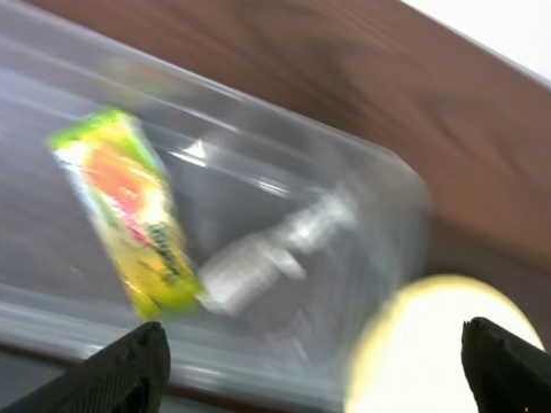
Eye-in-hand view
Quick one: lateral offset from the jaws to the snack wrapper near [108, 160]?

left 12.6 cm

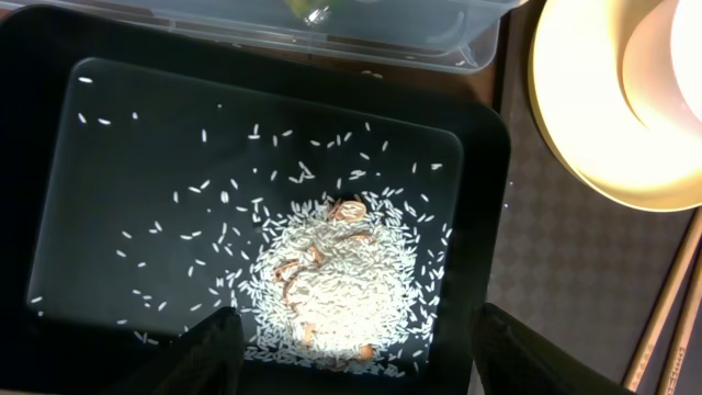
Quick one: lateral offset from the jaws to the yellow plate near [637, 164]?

right 20.5 cm

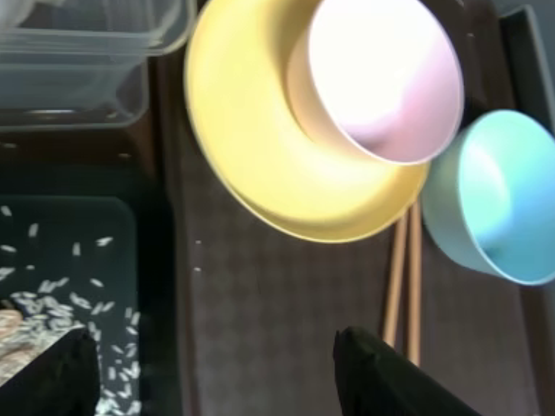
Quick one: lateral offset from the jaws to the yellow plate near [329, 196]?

right 7.9 cm

